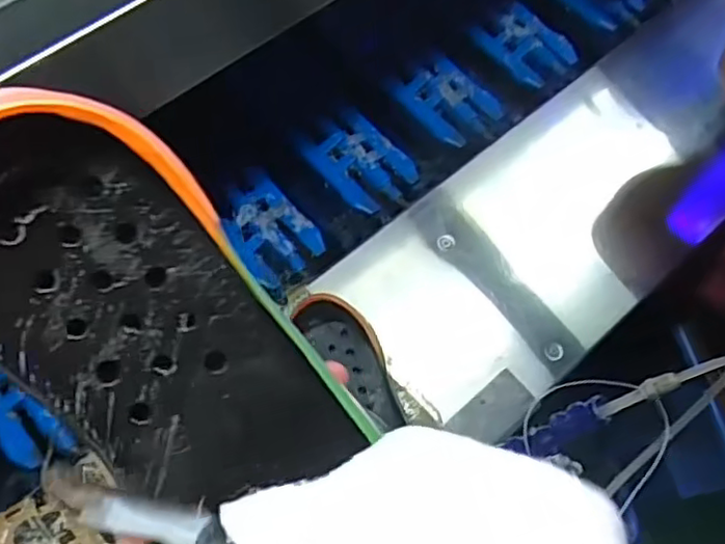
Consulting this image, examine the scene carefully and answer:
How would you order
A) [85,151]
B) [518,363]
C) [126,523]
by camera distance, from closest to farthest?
[126,523], [85,151], [518,363]

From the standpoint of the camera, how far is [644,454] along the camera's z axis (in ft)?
1.883

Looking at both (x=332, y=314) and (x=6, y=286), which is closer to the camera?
(x=6, y=286)

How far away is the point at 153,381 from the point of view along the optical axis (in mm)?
244

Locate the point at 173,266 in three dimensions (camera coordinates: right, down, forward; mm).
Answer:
(-67, -2, 243)

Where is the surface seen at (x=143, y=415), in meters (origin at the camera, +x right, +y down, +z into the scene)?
(-0.078, 0.052, 0.244)

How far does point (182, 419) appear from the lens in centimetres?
24.8

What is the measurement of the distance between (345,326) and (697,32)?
1.225 m

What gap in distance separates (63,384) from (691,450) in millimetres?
955

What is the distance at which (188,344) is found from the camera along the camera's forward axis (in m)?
0.246

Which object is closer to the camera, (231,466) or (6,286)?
(6,286)

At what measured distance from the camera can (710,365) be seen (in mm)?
484

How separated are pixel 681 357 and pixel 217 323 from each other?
0.900 meters

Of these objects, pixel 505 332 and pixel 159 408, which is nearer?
pixel 159 408

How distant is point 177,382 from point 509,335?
3.413ft

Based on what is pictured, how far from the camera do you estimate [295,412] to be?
0.850 ft

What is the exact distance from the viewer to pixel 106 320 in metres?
0.239

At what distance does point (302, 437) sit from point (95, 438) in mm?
74

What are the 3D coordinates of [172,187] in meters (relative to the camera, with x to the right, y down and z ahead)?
(-0.065, -0.029, 0.232)

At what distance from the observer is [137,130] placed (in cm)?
22.3

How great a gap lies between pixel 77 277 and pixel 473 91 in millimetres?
684

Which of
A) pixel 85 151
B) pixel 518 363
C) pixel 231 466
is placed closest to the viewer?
pixel 85 151

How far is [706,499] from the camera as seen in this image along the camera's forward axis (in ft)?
3.261
